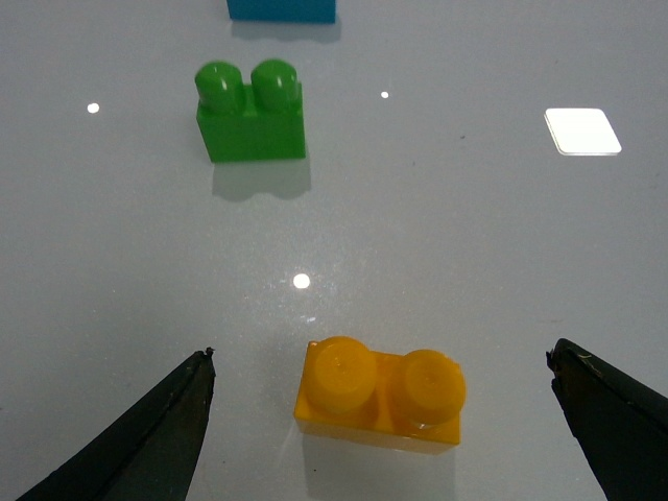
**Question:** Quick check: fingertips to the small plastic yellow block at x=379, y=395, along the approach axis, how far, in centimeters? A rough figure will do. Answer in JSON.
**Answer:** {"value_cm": 3}

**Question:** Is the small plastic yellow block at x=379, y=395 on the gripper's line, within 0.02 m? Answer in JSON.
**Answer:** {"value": false}

